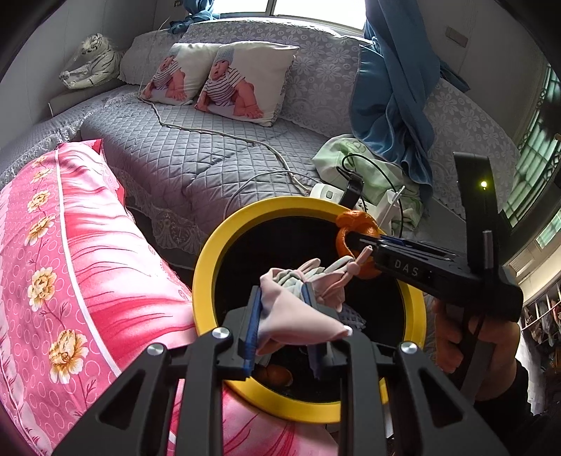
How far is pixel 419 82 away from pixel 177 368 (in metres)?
0.871

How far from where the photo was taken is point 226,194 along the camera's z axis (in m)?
0.437

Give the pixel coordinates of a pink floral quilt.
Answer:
(70,263)

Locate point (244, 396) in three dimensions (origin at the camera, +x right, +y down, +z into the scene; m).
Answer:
(-0.028, 0.120, 0.130)

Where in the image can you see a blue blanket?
[393,91]

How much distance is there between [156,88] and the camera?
29.19 inches

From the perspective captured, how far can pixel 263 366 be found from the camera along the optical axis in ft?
1.069

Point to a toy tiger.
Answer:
(91, 60)

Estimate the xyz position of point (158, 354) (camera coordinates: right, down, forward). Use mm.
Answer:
(-43, 41, 60)

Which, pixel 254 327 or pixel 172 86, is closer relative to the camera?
pixel 254 327

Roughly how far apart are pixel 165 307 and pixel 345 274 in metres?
0.163

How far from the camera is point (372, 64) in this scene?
1.709 ft

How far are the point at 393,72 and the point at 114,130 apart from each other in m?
1.004

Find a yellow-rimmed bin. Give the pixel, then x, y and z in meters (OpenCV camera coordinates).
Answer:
[210, 260], at (-0.069, 0.021, 0.204)

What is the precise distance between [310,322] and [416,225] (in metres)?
0.558

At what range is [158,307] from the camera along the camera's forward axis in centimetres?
16.8

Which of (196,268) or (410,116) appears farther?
(410,116)

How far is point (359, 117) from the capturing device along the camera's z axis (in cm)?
61.0

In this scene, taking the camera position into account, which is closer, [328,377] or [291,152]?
[328,377]

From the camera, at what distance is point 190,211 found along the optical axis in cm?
48.0

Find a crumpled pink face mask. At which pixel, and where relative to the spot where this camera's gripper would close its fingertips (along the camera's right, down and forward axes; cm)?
[298, 316], offset (0.7, -0.3, -4.6)

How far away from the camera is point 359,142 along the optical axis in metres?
0.564
